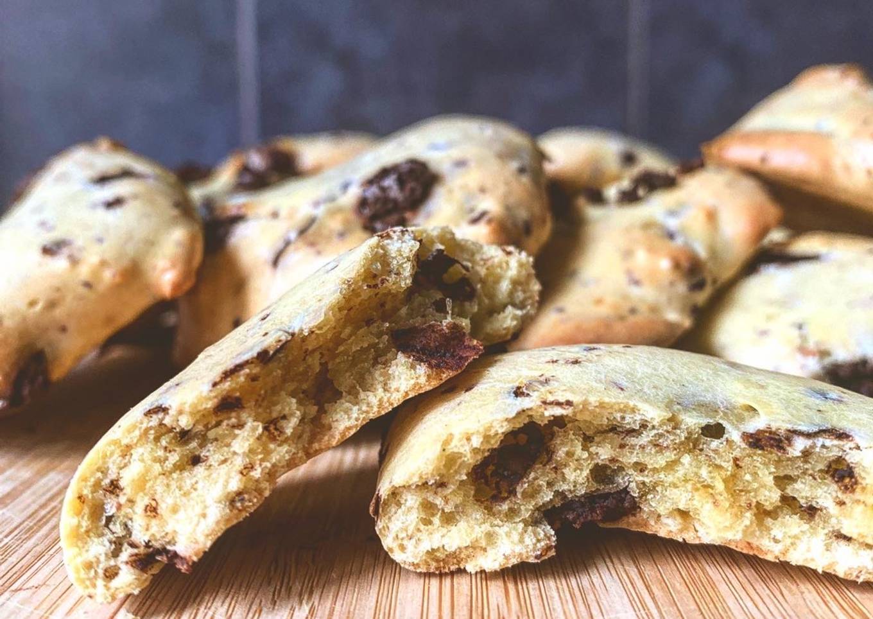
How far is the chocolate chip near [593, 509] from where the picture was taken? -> about 15.2 centimeters
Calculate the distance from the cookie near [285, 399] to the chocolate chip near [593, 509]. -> about 4.3 centimeters
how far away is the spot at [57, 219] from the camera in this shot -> about 19.5 centimeters
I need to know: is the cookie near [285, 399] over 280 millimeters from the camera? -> no
